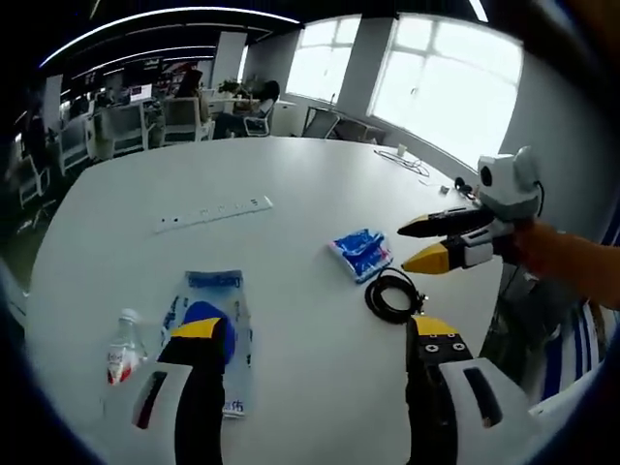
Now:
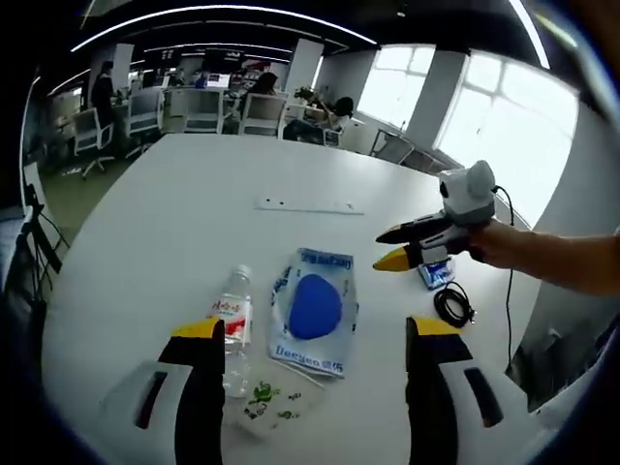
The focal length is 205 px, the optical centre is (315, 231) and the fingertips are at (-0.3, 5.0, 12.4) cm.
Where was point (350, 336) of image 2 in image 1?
[246, 369]
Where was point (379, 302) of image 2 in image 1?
[285, 318]
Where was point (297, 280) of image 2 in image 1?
[184, 311]
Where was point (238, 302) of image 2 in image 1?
[122, 351]
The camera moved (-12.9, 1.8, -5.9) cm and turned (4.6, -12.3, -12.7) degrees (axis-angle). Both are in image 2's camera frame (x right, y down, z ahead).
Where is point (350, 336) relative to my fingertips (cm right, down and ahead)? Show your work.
Match in image 1: (246, 369)
Lens distortion: too large to triangulate
Estimated depth ≈ 27.0 cm
Right of the camera ≈ 5.1 cm
Down from the camera ≈ 15.5 cm
From the fingertips = (right, down, depth) - fingertips = (5.1, 15.5, 27.0) - (-0.3, 5.0, 12.4) = (5.4, 10.5, 14.6) cm
Between the fingers? no
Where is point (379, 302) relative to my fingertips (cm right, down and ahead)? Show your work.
Match in image 1: (285, 318)
Lens distortion: too large to triangulate
Estimated depth ≈ 33.5 cm
Right of the camera ≈ 11.3 cm
Down from the camera ≈ 12.7 cm
From the fingertips = (right, down, depth) - fingertips = (11.3, 12.7, 33.5) - (-0.3, 5.0, 12.4) = (11.6, 7.7, 21.1) cm
Between the fingers? no
